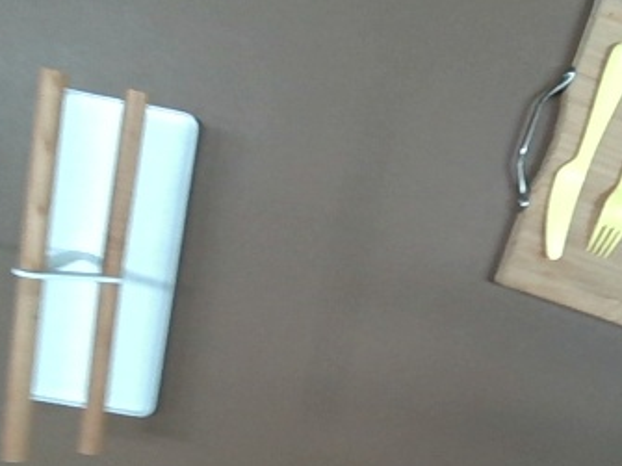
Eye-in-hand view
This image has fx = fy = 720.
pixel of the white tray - column 151, row 294
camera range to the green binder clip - No green binder clip in this image
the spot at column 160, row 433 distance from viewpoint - 582 millimeters
